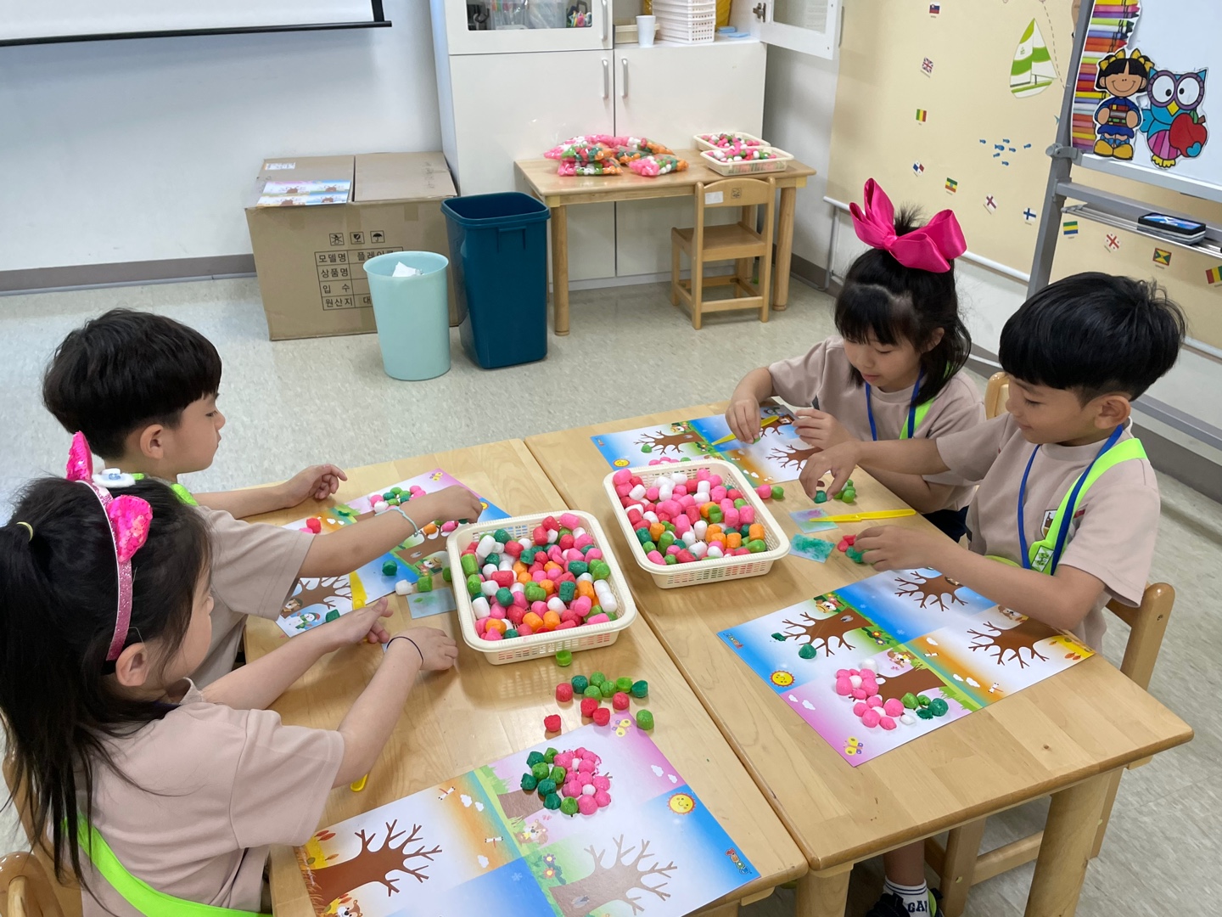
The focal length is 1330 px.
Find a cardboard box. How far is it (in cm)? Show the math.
Position in the image: (341, 233)
Endpoints: (263, 297), (441, 155)
Apparent size = √((441 − 263)² + (297 − 155)²) = 228 px
Real size ≈ 58.8 cm
Depth = focal length × real size ÷ apparent size = 1330 × 58.8 ÷ 228 = 343.0 cm
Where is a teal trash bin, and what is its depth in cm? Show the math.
Position in the image: (500, 275)
Endpoints: (493, 194), (508, 364)
Apparent size = √((508 − 493)² + (364 − 194)²) = 171 px
Real size ≈ 41.8 cm
Depth = focal length × real size ÷ apparent size = 1330 × 41.8 ÷ 171 = 325.1 cm
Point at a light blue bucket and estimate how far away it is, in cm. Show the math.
Position in the image: (411, 314)
Endpoints: (403, 252), (419, 379)
Apparent size = √((419 − 403)² + (379 − 252)²) = 128 px
Real size ≈ 31.1 cm
Depth = focal length × real size ÷ apparent size = 1330 × 31.1 ÷ 128 = 323.1 cm
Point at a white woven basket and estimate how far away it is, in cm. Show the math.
Position in the image: (549, 637)
Endpoints: (451, 569), (635, 620)
Apparent size = √((635 − 451)² + (620 − 569)²) = 191 px
Real size ≈ 23.1 cm
Depth = focal length × real size ÷ apparent size = 1330 × 23.1 ÷ 191 = 160.9 cm
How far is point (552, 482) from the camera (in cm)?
190.8
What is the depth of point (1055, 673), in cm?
159.3
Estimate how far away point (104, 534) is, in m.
1.387
